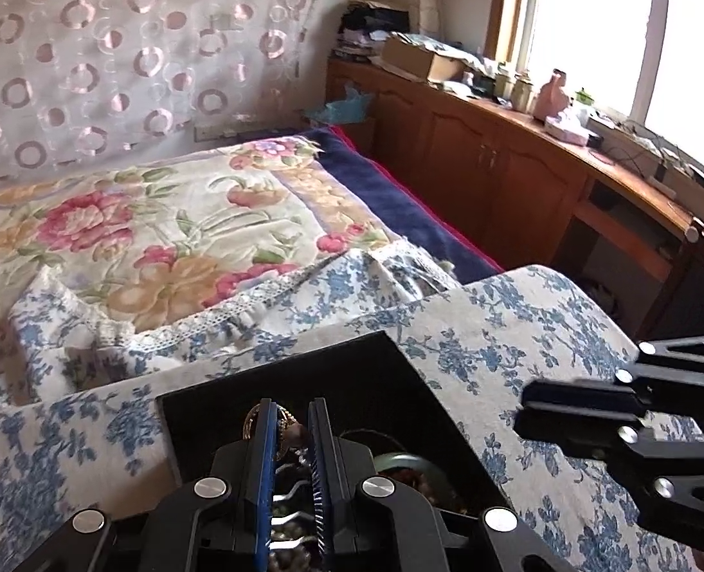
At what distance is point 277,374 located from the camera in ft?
0.625

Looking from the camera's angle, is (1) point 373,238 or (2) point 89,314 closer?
(2) point 89,314

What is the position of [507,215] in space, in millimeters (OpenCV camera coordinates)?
(594, -270, 1407)

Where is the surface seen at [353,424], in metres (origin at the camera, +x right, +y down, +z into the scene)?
(0.002, 0.080, 0.219)

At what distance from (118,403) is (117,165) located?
1881mm

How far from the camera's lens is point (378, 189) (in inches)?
45.10

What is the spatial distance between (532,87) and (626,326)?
1.038 meters

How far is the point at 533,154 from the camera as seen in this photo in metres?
1.232

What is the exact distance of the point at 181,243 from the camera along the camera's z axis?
2.671ft

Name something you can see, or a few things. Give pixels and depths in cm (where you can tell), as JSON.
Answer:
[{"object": "gold ornate hair comb", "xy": [288, 430]}, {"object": "black open box", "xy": [294, 383], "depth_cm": 19.8}, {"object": "floral quilt", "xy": [165, 234], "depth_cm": 83.5}, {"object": "wooden sideboard", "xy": [519, 157], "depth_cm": 128.6}]

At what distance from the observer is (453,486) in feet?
0.572

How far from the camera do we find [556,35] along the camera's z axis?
1413 millimetres

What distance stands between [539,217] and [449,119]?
54.0 cm

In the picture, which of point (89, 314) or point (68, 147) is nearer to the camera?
point (89, 314)

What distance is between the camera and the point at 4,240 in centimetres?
72.6

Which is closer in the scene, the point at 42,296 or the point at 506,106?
the point at 42,296

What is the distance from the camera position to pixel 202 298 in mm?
679

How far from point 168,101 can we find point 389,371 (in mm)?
1927
